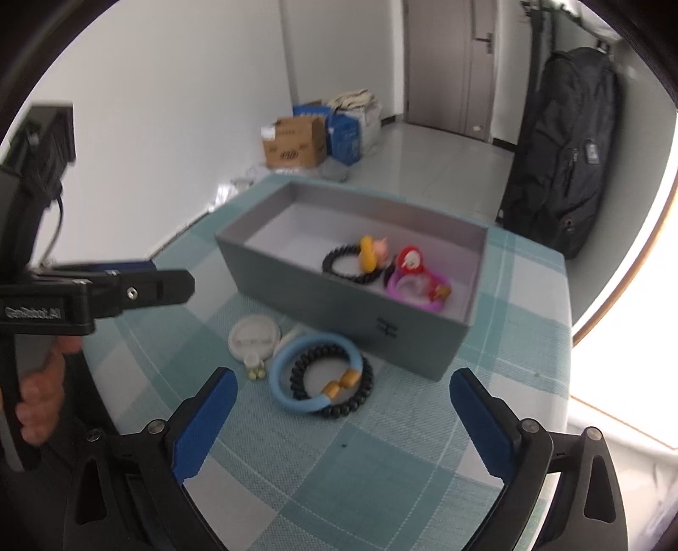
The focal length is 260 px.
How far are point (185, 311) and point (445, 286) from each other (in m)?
0.22

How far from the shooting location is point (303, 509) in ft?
0.35

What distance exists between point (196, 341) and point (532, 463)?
0.22 m

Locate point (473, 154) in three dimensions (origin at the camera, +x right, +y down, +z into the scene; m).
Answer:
(0.927, -1.019, 1.547)

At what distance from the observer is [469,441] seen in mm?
127

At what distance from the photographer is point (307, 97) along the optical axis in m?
1.18

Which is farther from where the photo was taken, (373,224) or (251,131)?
(251,131)

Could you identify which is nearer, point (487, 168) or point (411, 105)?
point (487, 168)

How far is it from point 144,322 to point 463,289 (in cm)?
29.4

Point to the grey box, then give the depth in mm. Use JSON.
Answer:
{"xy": [339, 296], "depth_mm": 143}

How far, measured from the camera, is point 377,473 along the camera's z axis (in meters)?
0.12

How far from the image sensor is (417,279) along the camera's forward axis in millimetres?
197

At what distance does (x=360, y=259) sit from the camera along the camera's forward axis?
20.8 cm

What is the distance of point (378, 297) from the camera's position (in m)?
0.13

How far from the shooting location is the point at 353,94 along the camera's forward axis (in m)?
1.16

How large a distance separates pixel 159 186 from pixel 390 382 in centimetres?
108.2

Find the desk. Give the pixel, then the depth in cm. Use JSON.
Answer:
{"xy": [382, 465], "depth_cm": 12.4}

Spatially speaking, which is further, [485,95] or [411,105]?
[411,105]

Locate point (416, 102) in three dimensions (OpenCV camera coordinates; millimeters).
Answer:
(660, -1790, 1893)
